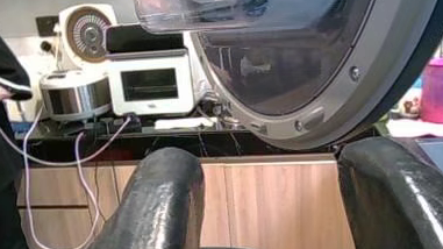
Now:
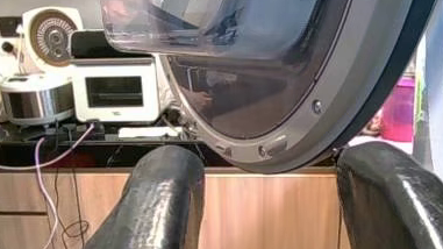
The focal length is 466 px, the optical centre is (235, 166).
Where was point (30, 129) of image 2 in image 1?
[70, 125]
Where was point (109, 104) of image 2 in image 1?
[145, 97]
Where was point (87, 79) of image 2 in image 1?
[123, 73]
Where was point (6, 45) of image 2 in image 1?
[44, 45]
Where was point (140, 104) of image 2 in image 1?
[175, 96]
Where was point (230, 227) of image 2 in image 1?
[268, 213]
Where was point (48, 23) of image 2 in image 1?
[83, 21]
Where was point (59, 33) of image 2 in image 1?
[95, 29]
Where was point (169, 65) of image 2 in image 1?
[201, 46]
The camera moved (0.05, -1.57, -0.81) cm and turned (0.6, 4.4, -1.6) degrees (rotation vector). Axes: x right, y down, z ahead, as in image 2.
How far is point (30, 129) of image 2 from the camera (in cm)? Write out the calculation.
Match in image 1: (70, 125)
Lens distortion: small
With the camera's turn undone = (70, 125) rotated by (-0.6, -4.4, 1.6) degrees = (30, 123)
Shift in y = 123 - 129 = -6 px, too small to triangulate
Depth ~ 128.3 cm
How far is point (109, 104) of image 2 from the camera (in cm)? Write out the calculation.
Match in image 1: (145, 97)
Lens distortion: small
With the camera's turn undone = (145, 97) rotated by (-0.6, -4.4, 1.6) degrees = (109, 98)
Shift in y = 98 - 104 = -6 px, too small to triangulate
Depth ~ 126.4 cm
